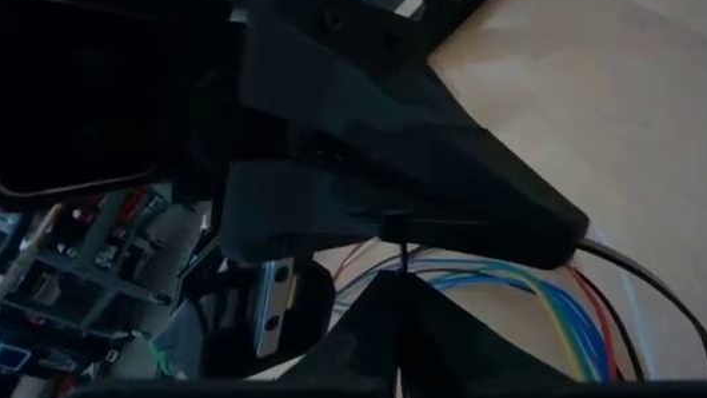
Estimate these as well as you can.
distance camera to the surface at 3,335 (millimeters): 3144
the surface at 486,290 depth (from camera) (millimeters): 263
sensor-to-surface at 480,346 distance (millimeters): 65
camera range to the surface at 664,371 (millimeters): 175
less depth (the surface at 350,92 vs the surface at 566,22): surface at 350,92
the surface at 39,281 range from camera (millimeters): 3240
